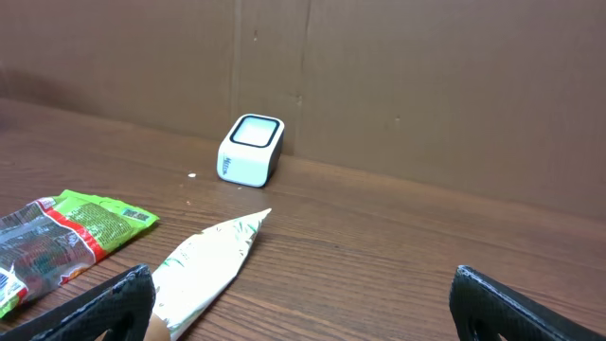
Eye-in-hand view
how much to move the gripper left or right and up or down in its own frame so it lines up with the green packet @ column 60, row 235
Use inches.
The gripper should go 9.9 inches to the left and 4.8 inches down.
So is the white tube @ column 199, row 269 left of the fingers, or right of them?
left
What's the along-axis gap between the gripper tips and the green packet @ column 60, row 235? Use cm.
It's 18.6 centimeters.
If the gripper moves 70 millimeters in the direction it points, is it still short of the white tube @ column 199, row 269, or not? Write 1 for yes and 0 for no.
1
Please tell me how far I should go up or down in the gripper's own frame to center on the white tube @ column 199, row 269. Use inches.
The gripper's vertical error to the white tube @ column 199, row 269, expressed in its own frame, is 5.5 inches down.
